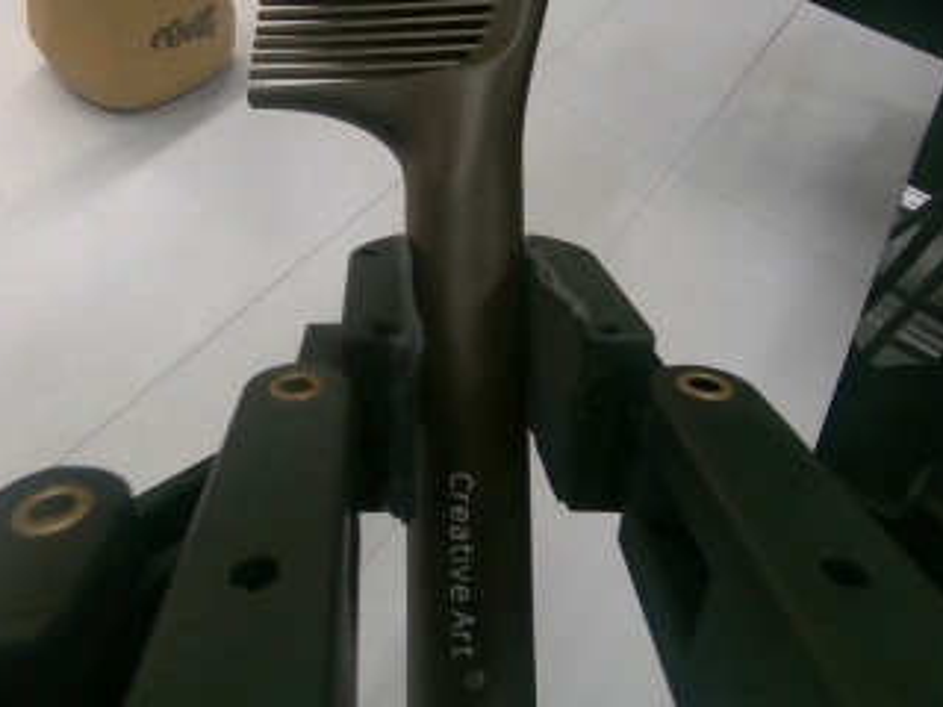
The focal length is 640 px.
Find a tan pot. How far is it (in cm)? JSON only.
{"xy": [131, 51], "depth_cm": 25.3}
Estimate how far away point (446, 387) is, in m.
0.096
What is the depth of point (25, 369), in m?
0.209
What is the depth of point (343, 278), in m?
0.251
